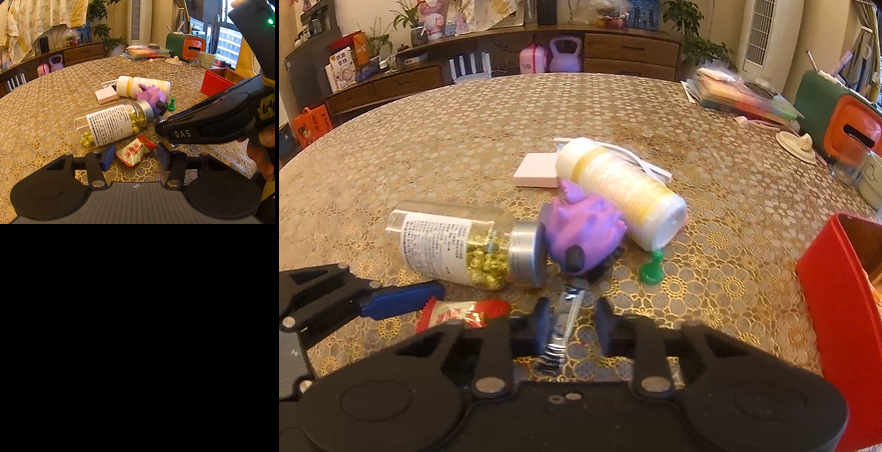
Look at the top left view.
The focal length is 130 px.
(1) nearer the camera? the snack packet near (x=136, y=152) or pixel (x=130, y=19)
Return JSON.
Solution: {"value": "snack packet near (x=136, y=152)"}
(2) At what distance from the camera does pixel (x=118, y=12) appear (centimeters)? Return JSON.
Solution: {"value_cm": 137.5}
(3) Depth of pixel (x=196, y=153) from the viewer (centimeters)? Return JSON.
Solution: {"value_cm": 16.5}
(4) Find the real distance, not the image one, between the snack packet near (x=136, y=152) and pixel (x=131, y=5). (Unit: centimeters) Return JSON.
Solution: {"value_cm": 187.4}
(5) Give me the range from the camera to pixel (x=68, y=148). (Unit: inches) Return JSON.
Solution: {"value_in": 6.6}
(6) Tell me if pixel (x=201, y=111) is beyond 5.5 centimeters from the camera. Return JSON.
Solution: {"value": true}
